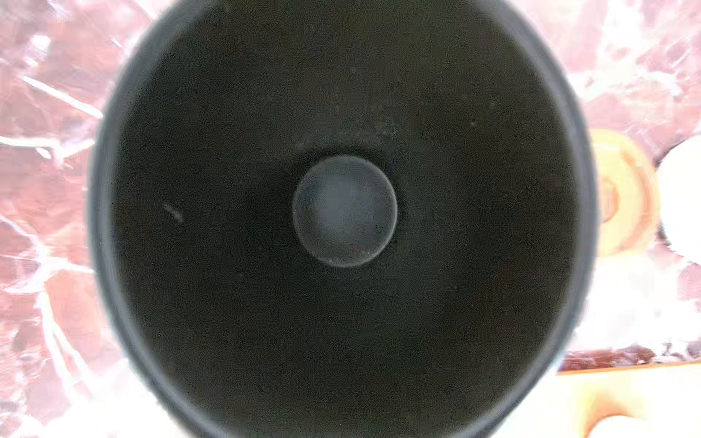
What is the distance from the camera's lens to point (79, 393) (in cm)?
19.4

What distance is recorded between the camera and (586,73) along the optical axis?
218 millimetres

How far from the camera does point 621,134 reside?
0.707ft

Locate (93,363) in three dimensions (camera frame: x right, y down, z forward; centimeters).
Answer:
(-20.4, 10.8, 19.5)

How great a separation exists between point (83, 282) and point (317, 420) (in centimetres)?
25.5

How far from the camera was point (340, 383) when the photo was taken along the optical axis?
0.065 m

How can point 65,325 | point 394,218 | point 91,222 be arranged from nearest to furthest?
1. point 91,222
2. point 394,218
3. point 65,325

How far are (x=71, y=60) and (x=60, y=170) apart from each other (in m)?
0.089

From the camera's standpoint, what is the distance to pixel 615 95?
0.218m

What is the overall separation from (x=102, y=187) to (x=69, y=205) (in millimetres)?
245

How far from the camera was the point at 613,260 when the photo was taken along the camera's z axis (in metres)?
0.209

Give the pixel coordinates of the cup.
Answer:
(342, 212)

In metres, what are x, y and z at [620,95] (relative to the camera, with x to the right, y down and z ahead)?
(0.241, -0.102, 0.218)

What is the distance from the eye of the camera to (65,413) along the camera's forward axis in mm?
193

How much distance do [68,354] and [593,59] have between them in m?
0.500

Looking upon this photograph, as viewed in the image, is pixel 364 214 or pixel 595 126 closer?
pixel 364 214

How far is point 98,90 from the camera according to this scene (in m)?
0.208

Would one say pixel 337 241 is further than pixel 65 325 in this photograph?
No
